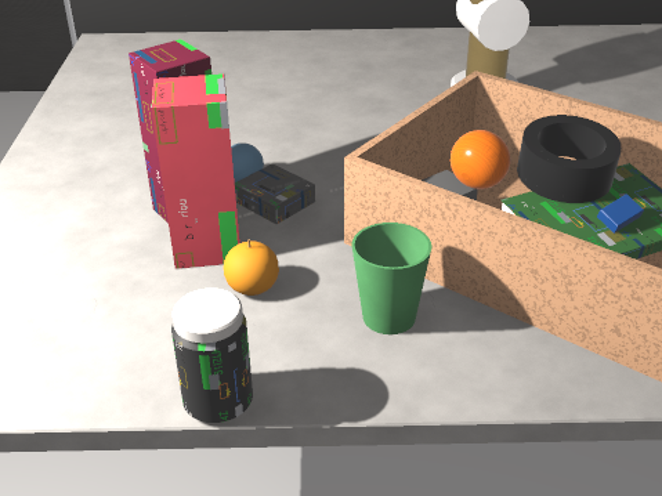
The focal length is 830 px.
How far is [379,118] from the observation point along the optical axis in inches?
50.72

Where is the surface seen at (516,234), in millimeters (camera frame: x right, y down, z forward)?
(188, -14, 847)

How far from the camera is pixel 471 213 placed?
2.856 feet

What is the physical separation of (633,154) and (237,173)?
507 mm

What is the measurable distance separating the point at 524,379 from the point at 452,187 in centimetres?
27.1

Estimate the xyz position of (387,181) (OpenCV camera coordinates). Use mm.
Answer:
(63, -74, 924)

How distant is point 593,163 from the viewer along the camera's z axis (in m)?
0.918

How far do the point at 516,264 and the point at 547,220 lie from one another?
0.085 meters

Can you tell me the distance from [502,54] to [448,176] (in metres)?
0.333

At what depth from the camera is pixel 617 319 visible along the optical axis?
0.821 metres

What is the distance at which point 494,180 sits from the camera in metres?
0.968

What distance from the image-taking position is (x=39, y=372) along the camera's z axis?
0.846 m

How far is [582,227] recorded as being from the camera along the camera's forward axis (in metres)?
0.912

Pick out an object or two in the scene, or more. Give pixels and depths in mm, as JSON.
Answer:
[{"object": "box", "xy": [274, 194], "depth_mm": 1059}, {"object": "cup", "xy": [390, 285], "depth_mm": 833}, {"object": "ball", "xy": [245, 160], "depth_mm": 1095}, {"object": "jar", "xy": [212, 355], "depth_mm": 731}]

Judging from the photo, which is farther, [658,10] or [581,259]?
[658,10]

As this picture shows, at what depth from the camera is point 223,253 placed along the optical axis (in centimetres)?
97.8

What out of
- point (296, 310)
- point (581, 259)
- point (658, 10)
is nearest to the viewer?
point (581, 259)
